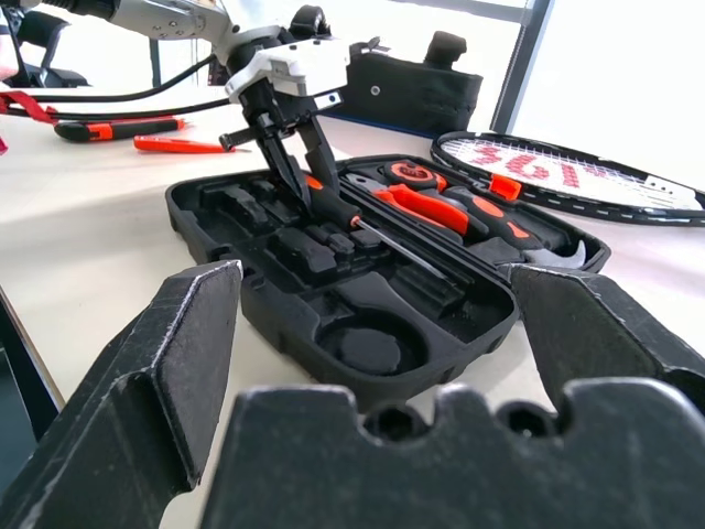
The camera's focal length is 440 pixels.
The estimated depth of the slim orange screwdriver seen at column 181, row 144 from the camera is 47 centimeters.
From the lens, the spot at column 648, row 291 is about 34 centimeters away.
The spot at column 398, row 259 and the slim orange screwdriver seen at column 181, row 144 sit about 30 centimeters from each other.
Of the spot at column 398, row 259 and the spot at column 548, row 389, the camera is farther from the spot at column 398, row 259.
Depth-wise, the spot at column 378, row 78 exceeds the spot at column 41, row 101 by 11 centimeters.
